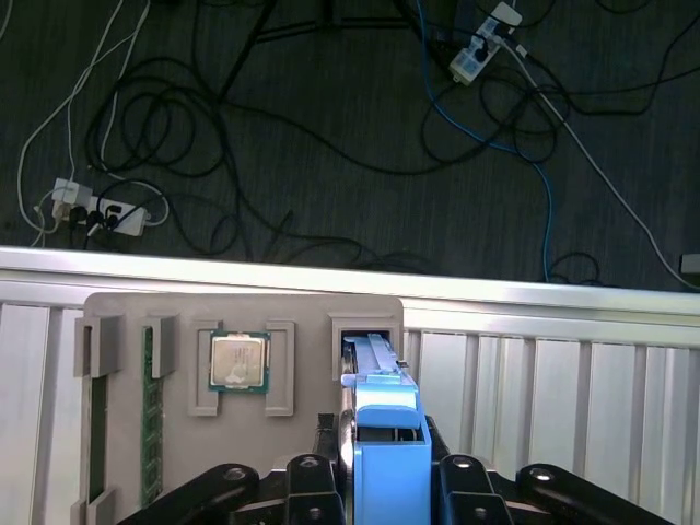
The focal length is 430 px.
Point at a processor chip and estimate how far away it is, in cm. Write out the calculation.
Position in the image: (238, 352)
Edge pixels: (238, 391), (240, 332)
Apparent span = sqrt((240 - 238)^2 + (391 - 332)^2) = 59 px
Physical span: about 3.7 cm
Depth = focal length * physical span / apparent span = 430 * 3.7 / 59 = 27.0 cm
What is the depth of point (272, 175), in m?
1.088
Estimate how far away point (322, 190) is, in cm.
109.0
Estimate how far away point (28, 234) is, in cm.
107.5
